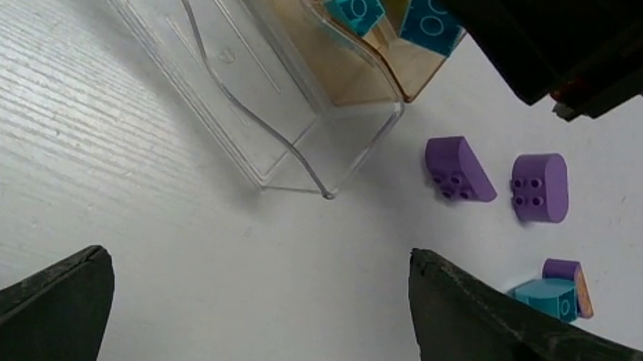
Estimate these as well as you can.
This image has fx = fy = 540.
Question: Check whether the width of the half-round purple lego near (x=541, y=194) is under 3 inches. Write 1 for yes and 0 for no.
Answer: 1

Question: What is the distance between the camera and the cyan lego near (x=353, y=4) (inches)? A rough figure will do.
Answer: 14

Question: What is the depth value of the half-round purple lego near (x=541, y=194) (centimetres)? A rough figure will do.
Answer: 47

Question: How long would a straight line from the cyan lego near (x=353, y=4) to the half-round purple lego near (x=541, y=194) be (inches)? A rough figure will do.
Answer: 10

